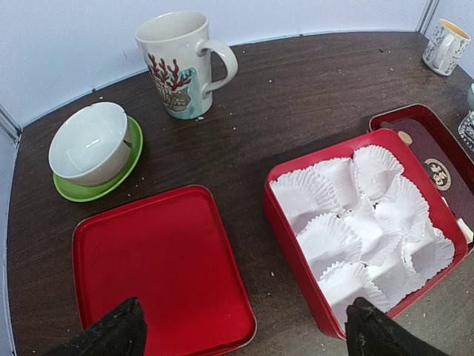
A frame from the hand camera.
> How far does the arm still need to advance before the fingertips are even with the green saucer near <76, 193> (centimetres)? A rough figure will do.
19 centimetres
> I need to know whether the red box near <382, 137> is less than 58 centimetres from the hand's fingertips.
yes
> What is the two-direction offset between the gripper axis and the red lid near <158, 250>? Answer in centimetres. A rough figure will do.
left: 10 centimetres / down: 9 centimetres
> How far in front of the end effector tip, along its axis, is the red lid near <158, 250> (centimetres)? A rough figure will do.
14 centimetres
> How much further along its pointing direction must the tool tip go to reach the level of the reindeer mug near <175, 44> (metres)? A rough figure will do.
0.22 metres
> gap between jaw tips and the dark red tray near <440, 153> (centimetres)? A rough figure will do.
41 centimetres
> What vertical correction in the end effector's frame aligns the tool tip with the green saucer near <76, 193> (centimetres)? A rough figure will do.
down: 4 centimetres
